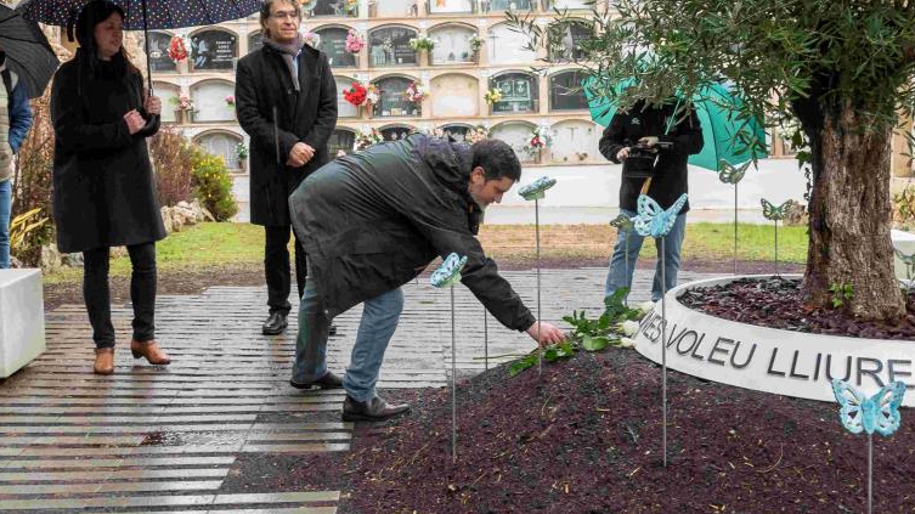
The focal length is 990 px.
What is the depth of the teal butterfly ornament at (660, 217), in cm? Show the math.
Opposite edges: (634, 231), (687, 195)
Actual size ≈ 20.0 cm
Size in the image = √((687 - 634)² + (231 - 195)²) = 64 px
Distance = focal length × actual size / size in the image = 990 × 20.0 / 64 = 309.4 cm
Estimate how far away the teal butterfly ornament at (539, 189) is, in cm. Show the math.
Opposite edges: (520, 197), (556, 179)
Actual size ≈ 14.6 cm
Size in the image = √((556 - 520)² + (197 - 179)²) = 40 px
Distance = focal length × actual size / size in the image = 990 × 14.6 / 40 = 361.4 cm
